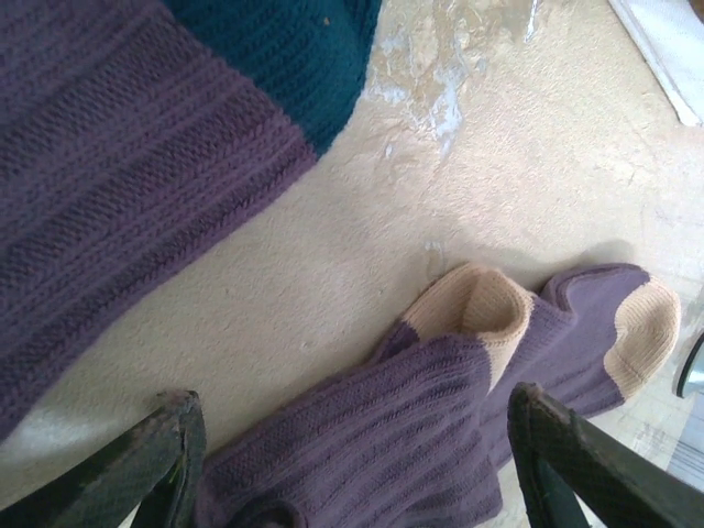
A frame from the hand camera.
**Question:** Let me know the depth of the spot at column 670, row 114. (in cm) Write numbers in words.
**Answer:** twenty-one centimetres

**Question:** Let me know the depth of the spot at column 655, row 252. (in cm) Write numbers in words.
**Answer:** twenty-six centimetres

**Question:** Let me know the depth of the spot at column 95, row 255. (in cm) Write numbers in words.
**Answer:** six centimetres

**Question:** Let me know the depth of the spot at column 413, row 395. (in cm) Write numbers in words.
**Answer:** twelve centimetres

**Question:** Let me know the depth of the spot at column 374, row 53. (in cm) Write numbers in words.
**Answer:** ten centimetres

